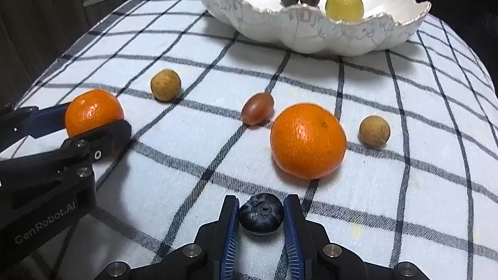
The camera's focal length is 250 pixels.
The yellow-green fruit at pixel (344, 6) is the destination. Which way should the white scalloped bowl at pixel (257, 24) be pushed: left or right?

right

Seen from the wrist camera, is moving the blueberry toward the yellow-green fruit at pixel (344, 6) a move to the right or to the left?

right

Keeping the reddish grape where it is, which way must the yellow-green fruit at pixel (344, 6) be moved to reach it, right or left?

left

Does the reddish grape come in narrower than 3 cm?

Yes.

can you tell me if the white scalloped bowl at pixel (257, 24) is down or up from the blueberry in the picture?

up

Relative to the camera, is the yellow-green fruit at pixel (344, 6) closer or farther than the blueberry?

farther

Camera-relative depth: does the blueberry move closer or farther to get to the reddish grape?

farther

